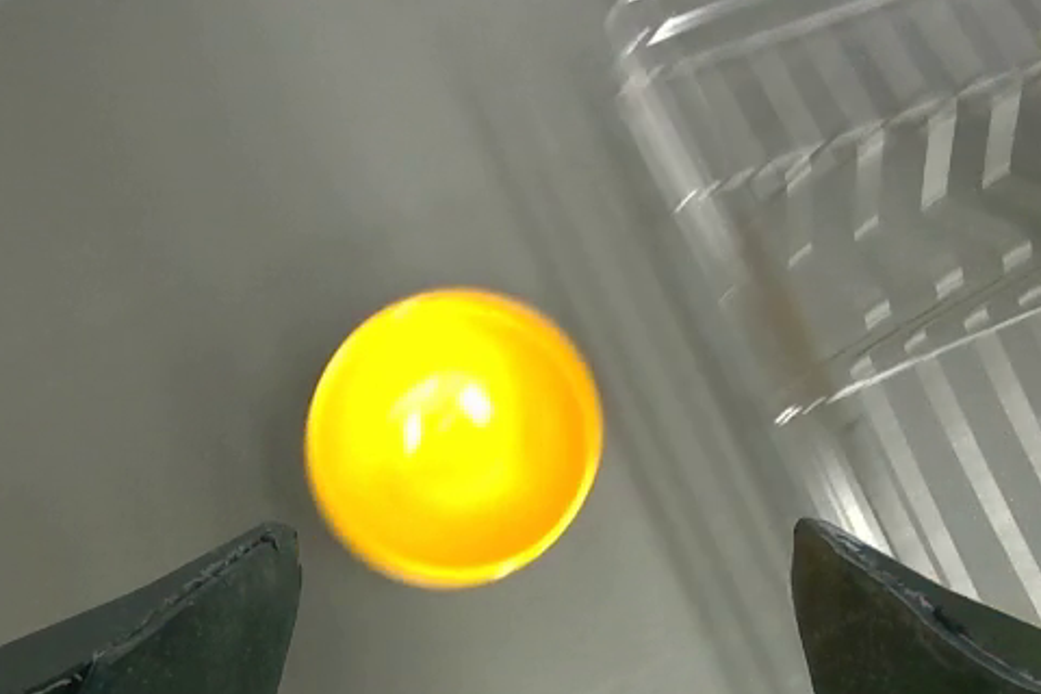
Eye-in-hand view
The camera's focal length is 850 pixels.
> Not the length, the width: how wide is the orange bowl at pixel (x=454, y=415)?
11.1 cm.
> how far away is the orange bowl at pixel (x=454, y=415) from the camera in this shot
36.2 cm.
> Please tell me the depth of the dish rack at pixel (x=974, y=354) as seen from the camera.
39.8 cm.
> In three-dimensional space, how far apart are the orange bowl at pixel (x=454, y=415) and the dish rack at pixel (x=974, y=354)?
24.7 cm.
